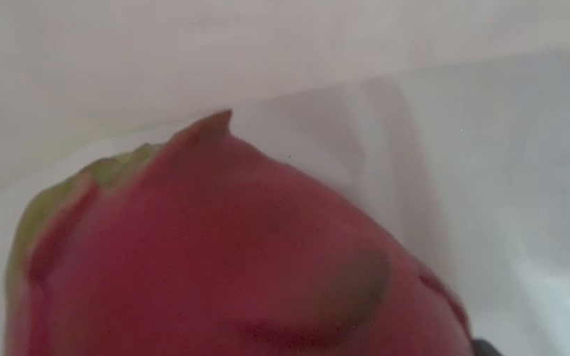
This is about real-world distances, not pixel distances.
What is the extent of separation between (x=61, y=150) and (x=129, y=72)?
0.095ft

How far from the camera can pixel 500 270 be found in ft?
0.447

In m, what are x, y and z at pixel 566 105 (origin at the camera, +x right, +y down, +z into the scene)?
(0.072, -0.018, 0.125)

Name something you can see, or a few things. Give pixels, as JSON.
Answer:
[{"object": "dragon fruit", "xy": [235, 349]}]

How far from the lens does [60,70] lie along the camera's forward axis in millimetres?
127

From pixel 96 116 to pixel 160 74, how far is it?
22 millimetres

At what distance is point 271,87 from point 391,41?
0.033 metres

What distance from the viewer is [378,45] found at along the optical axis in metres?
0.123

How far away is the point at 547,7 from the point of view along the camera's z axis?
0.119 m

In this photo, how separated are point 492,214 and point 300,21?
7.0 centimetres

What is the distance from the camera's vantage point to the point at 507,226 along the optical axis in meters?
0.133

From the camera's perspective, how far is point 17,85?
0.422ft

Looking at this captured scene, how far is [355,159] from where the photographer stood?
13.0cm

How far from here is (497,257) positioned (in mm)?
135

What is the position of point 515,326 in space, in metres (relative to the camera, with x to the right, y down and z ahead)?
(0.062, 0.036, 0.140)
